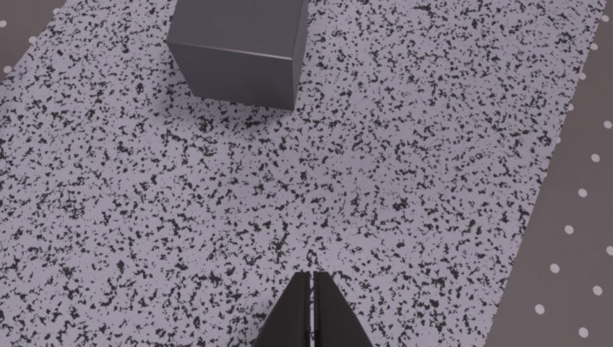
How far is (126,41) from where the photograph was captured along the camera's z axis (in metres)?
0.220

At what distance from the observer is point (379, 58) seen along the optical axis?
0.719ft

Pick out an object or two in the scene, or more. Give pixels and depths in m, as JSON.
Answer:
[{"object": "block", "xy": [241, 49], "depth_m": 0.166}]

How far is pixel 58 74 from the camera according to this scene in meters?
0.214

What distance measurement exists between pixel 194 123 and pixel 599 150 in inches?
7.78

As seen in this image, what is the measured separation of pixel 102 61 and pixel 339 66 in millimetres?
121

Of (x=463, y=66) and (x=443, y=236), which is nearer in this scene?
(x=443, y=236)

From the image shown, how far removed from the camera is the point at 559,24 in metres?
0.226

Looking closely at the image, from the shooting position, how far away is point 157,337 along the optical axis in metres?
0.180

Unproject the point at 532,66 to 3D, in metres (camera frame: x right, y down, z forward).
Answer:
(0.116, -0.055, 0.219)

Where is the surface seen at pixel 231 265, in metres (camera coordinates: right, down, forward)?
(-0.033, 0.041, 0.188)

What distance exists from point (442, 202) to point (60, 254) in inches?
6.86

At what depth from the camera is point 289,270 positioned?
18.8cm

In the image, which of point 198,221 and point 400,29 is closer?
point 198,221

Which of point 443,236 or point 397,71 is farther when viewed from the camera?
point 397,71

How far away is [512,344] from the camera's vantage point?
0.597 feet

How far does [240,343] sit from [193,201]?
0.216 feet

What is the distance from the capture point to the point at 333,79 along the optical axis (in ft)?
0.707
